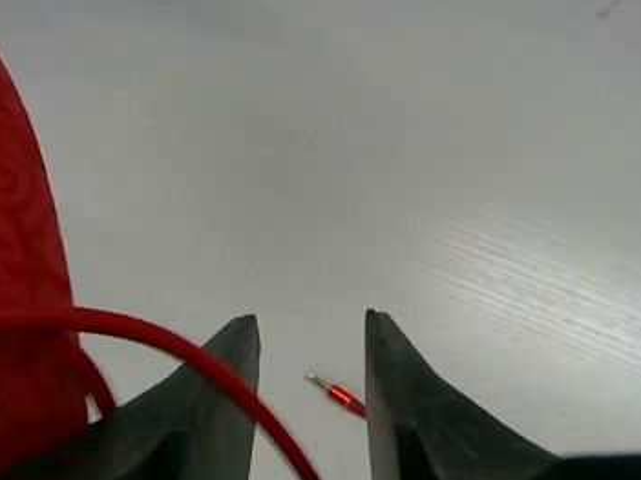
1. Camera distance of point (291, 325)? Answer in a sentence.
The depth of point (291, 325) is 0.381 m.
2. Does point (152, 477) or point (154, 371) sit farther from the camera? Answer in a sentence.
Out of point (152, 477) and point (154, 371), the one further from the camera is point (154, 371).
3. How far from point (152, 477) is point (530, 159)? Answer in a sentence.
Point (530, 159) and point (152, 477) sit about 0.351 m from each other.
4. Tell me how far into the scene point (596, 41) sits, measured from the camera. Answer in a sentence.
In this image, the depth of point (596, 41) is roughly 0.408 m.
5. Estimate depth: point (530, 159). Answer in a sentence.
The distance from the camera to point (530, 159) is 0.393 m.
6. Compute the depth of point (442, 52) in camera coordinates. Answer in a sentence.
Looking through the camera, point (442, 52) is about 0.415 m away.
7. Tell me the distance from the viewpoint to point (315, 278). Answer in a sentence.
The camera sees point (315, 278) at a depth of 0.387 m.
